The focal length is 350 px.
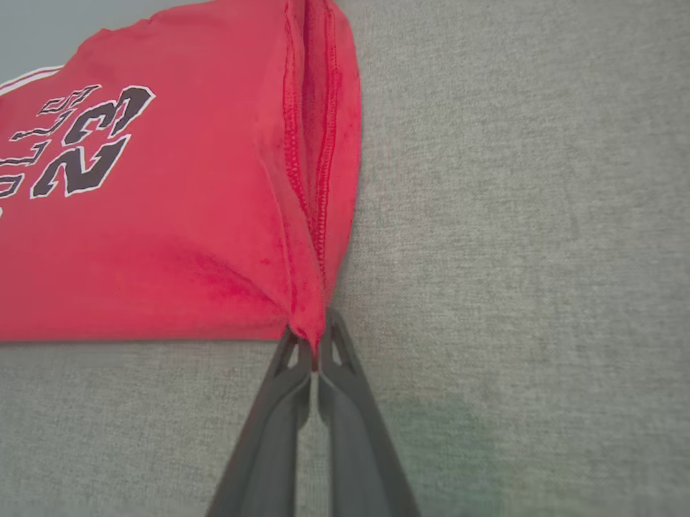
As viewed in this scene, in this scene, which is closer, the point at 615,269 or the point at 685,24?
the point at 615,269

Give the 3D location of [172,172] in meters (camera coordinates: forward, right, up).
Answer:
(0.172, -0.086, 0.043)

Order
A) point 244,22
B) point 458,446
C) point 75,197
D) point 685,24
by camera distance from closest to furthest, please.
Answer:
point 458,446 → point 685,24 → point 75,197 → point 244,22

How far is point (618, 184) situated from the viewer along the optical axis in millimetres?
128

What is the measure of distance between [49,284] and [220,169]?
0.106 meters

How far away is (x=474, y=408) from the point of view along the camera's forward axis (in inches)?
4.26

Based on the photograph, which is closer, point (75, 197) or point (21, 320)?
point (21, 320)

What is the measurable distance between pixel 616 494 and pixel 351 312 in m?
0.089

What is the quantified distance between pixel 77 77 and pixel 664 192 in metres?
0.380

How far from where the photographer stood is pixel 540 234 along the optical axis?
126 mm

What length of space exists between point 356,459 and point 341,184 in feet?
0.351

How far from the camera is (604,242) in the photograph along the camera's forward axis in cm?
12.1

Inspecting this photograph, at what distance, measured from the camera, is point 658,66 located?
0.146 meters

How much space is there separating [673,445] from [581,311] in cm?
4.1

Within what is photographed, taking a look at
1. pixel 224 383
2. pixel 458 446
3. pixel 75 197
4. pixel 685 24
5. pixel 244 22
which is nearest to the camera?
pixel 458 446

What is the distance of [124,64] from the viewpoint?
0.252m

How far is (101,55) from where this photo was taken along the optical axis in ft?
0.911

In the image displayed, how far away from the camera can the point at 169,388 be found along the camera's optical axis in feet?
0.440

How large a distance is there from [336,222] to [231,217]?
47mm

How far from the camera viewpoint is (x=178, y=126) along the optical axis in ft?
0.625

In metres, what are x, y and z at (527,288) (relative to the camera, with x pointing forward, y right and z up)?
(0.120, 0.058, -0.010)

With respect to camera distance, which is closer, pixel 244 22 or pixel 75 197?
pixel 75 197

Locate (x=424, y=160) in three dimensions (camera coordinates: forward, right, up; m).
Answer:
(0.150, 0.031, 0.039)
